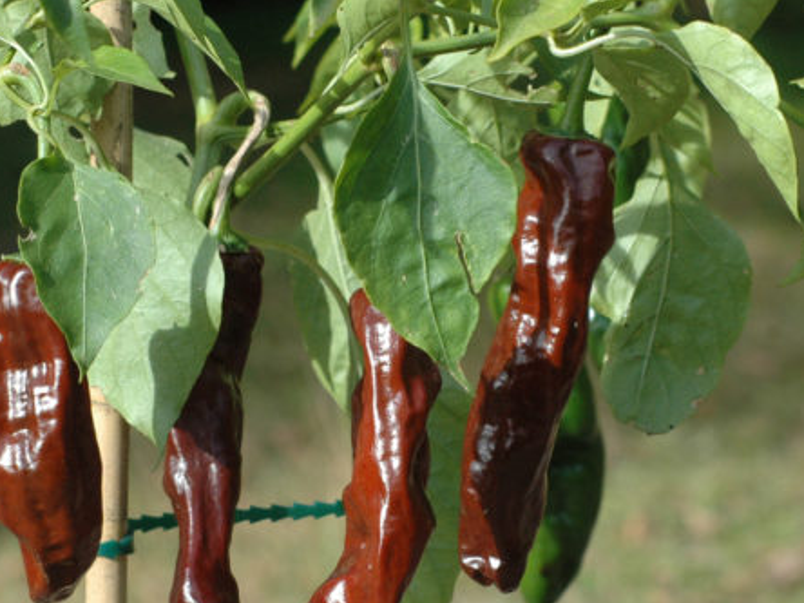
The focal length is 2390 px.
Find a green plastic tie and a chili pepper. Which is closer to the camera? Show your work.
Green plastic tie: at (238, 518), depth ≈ 71.0 cm
Chili pepper: at (212, 497), depth ≈ 63.9 cm
Comparison: 63.9 < 71.0
Closer to the camera: chili pepper
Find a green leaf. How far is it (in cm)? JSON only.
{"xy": [422, 218], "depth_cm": 55.6}
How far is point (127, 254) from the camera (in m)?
0.554
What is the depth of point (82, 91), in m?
0.607
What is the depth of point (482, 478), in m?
0.616
